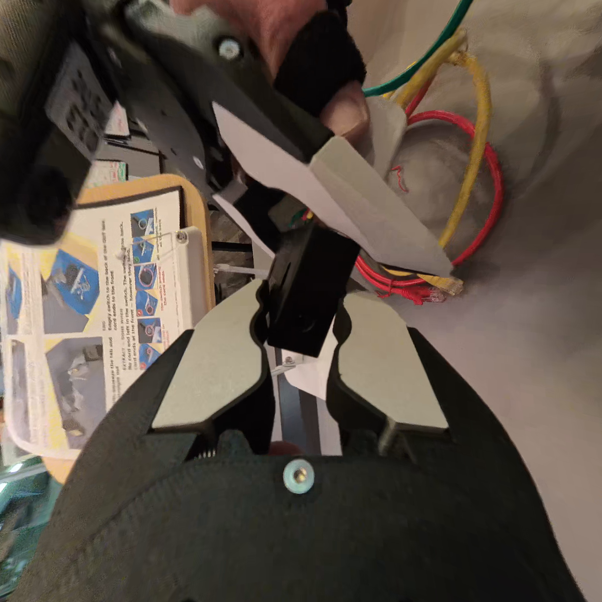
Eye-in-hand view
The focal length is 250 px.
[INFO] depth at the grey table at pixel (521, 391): 176 millimeters
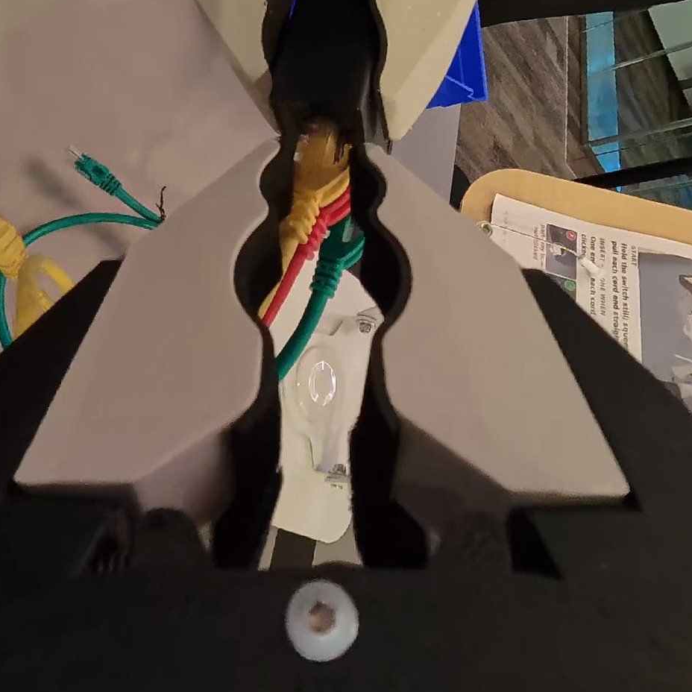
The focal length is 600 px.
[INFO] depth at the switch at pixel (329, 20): 140 millimeters
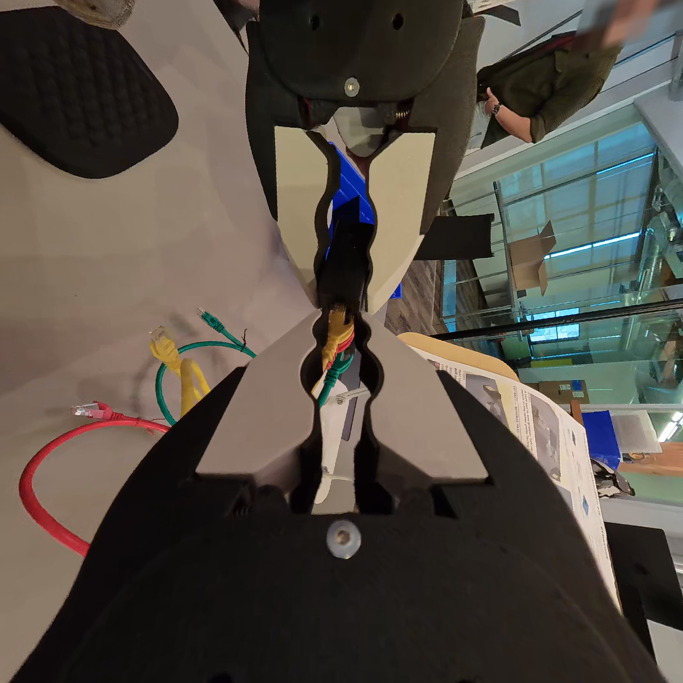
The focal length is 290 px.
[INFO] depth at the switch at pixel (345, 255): 160 millimeters
